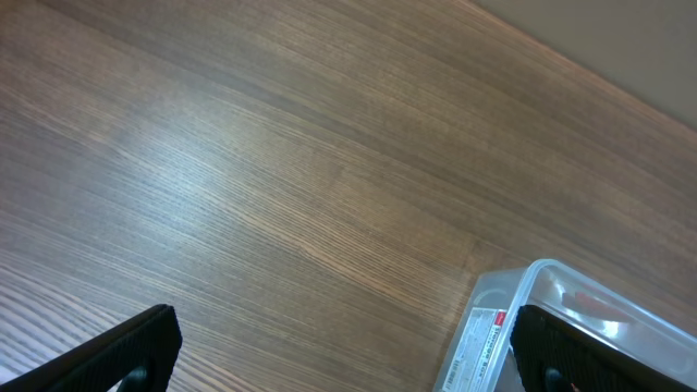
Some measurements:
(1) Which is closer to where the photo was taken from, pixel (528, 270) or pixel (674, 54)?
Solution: Pixel (528, 270).
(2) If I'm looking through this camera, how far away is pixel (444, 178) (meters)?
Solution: 0.390 m.
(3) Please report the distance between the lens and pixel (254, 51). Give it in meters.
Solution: 0.383 m.
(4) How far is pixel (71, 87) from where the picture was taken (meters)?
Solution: 0.342 m.
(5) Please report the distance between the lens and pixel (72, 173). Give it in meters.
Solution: 0.326 m.
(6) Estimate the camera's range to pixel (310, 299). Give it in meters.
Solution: 0.339 m.
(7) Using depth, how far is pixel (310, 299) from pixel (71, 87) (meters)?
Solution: 0.312 m.
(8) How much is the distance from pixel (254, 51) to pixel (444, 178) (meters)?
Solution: 0.250 m.
